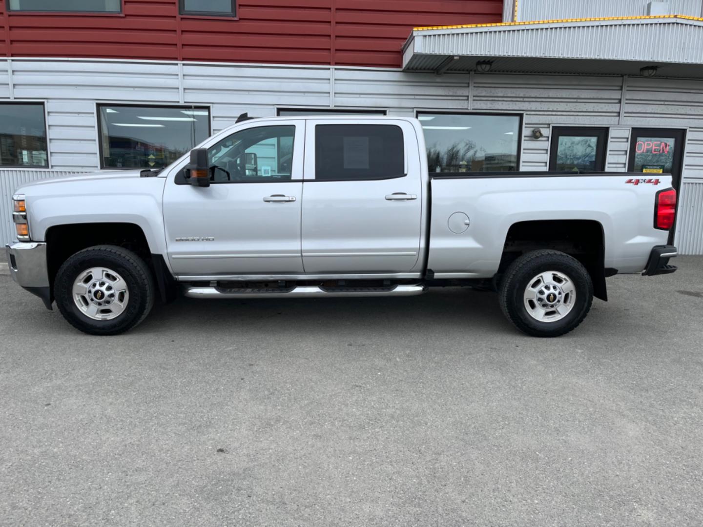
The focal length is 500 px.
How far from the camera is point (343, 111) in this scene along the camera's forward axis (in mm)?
8945

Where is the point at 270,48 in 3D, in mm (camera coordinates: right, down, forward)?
(-1401, -3729, 8625)

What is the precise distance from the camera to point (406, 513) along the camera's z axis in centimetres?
232

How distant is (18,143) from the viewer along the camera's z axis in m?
8.91

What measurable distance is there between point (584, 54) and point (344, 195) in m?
5.28

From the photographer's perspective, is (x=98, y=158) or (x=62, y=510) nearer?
(x=62, y=510)

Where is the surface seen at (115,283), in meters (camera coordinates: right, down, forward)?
(-2.19, 0.19, 4.62)

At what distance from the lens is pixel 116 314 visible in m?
4.69

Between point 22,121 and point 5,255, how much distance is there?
8.02 ft

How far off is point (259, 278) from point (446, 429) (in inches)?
94.8

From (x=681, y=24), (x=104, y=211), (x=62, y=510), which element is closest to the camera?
(x=62, y=510)

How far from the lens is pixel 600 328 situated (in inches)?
203

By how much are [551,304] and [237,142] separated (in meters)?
3.36

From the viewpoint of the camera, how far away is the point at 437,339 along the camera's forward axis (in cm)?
475

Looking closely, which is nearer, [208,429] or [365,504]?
[365,504]

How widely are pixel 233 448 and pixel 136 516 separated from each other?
655 mm

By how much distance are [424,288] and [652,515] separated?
9.06 ft

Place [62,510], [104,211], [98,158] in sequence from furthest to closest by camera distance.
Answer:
[98,158] > [104,211] > [62,510]

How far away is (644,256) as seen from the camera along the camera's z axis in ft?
15.4

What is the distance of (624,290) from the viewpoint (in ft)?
22.7

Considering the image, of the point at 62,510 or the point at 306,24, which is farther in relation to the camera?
the point at 306,24

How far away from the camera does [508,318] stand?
4.83 meters

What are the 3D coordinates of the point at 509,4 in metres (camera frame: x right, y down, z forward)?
(2.69, -4.41, 8.47)
